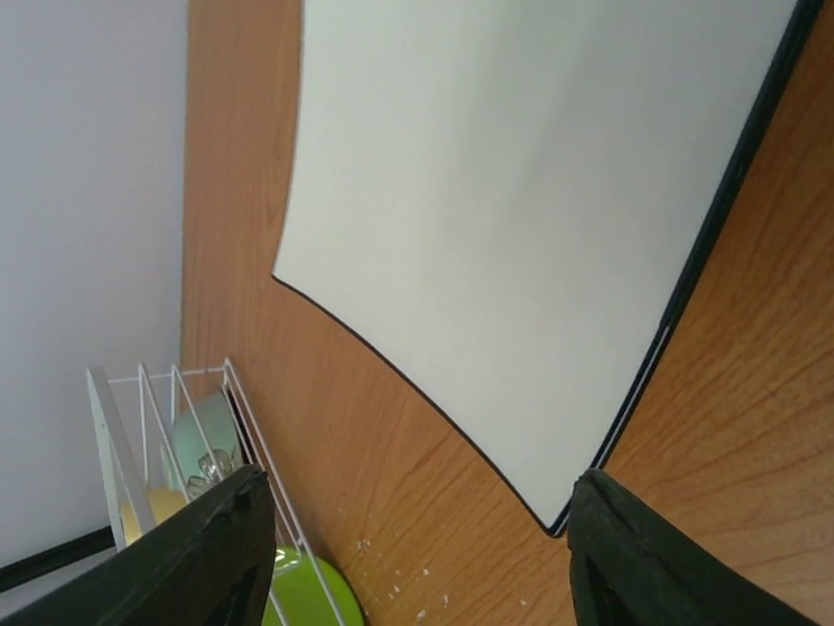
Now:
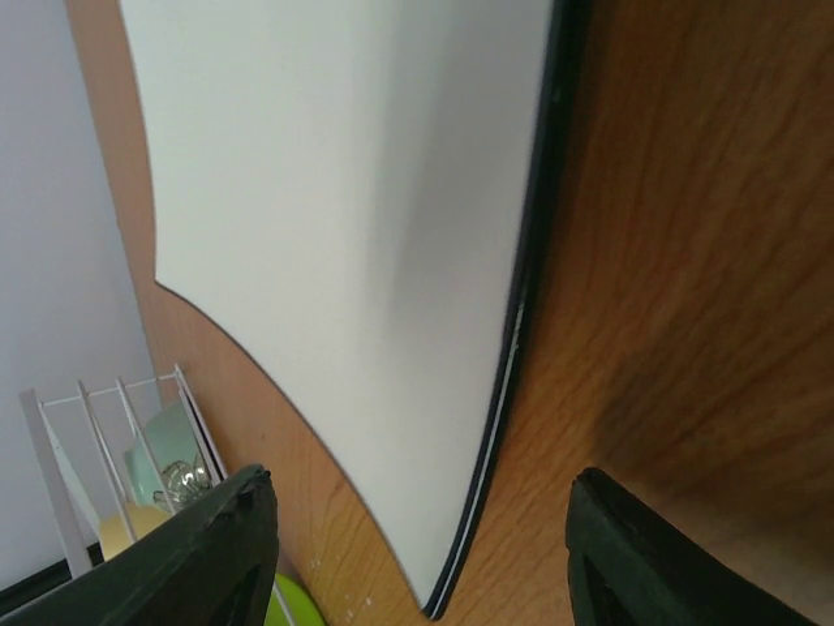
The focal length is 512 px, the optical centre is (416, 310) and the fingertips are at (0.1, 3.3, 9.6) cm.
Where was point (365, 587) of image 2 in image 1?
[425, 558]
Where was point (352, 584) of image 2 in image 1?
[408, 558]
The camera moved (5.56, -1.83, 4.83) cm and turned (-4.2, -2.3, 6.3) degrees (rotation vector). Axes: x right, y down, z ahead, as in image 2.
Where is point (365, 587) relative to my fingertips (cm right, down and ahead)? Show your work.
In image 1: (425, 558)
Lens distortion: small
Without the rotation = (425, 558) rotated by (4.2, 2.3, -6.3) degrees = (469, 510)
Parallax in x = 469 - 365 = 104 px
Pixels from centre = 469 - 416 = 53 px
Depth = (focal length * move right - pixels from centre * move ahead) / parallax = (512 * 5.56 - 53 * 4.83) / 104 = (2846.72 - 255.99) / 104 = 2590.73 / 104 = 24.9 cm
Right of the camera = (x - centre x) * depth / focal length = (365 - 416) * 24.9 / 512 = -2.5 cm
Down from the camera = (y - centre y) * depth / focal length = (587 - 310) * 24.9 / 512 = 13.5 cm
Offset = (right, down, depth) - fingertips = (-2.5, 13.5, 24.9) - (0.1, 3.3, 9.6) = (-2.6, 10.2, 15.3) cm
If I closed now, would that point be between the fingertips? no
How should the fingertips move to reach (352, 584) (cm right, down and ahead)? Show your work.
In image 1: (408, 558)
Lens distortion: small
Without the rotation = (408, 558) rotated by (4.2, 2.3, -6.3) degrees = (453, 512)
Parallax in x = 453 - 352 = 101 px
Pixels from centre = 453 - 416 = 37 px
Depth = (focal length * move right - pixels from centre * move ahead) / parallax = (512 * 5.56 - 37 * 4.83) / 101 = (2846.72 - 178.71) / 101 = 2668.01 / 101 = 26.4 cm
Right of the camera ≈ -3.3 cm
Down from the camera ≈ 14.3 cm
Offset = (right, down, depth) - fingertips = (-3.3, 14.3, 26.4) - (0.1, 3.3, 9.6) = (-3.4, 11.0, 16.8) cm
If I closed now, would that point be between the fingertips? no
